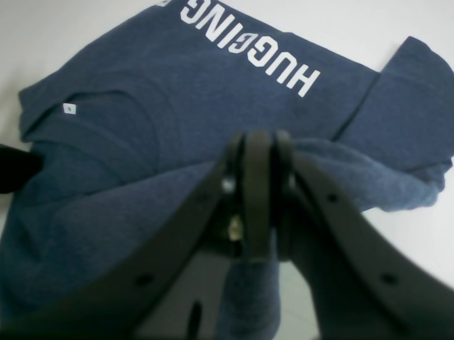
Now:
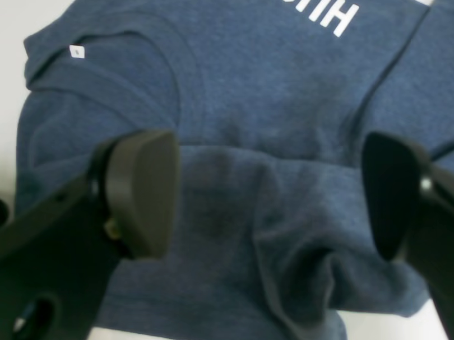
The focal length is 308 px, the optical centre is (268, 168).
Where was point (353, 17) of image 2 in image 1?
[315, 81]
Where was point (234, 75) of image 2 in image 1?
[210, 129]
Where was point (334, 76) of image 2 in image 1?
[298, 132]
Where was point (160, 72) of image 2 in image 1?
[143, 126]
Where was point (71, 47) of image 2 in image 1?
[64, 105]
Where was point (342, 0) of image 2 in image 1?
[306, 67]
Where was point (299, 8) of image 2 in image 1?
[268, 72]
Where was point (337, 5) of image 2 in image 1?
[301, 70]
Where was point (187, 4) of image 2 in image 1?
[170, 67]
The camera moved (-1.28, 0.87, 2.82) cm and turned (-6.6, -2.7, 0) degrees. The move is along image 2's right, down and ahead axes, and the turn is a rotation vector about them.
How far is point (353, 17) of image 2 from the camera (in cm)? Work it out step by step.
Match in image 1: (315, 81)
Lens distortion: small
Without the rotation = (315, 81) rotated by (6.6, 2.7, 0) degrees = (332, 40)
Shift in y = 40 - 17 = 23 px
Pixels from centre = 40 - 168 = -128 px
Depth = (focal length * move down - pixels from centre * move ahead) / shift = (308 * 0.87 - (-128) * 2.82) / 23 = (267.96 - (-360.96)) / 23 = 628.92 / 23 = 27.3 cm
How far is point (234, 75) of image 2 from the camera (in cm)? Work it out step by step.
Match in image 1: (210, 129)
Lens distortion: small
Without the rotation = (210, 129) rotated by (6.6, 2.7, 0) degrees = (224, 93)
Shift in y = 93 - 75 = 18 px
Pixels from centre = 93 - 168 = -75 px
Depth = (focal length * move down - pixels from centre * move ahead) / shift = (308 * 0.87 - (-75) * 2.82) / 18 = (267.96 - (-211.5)) / 18 = 479.46 / 18 = 26.6 cm
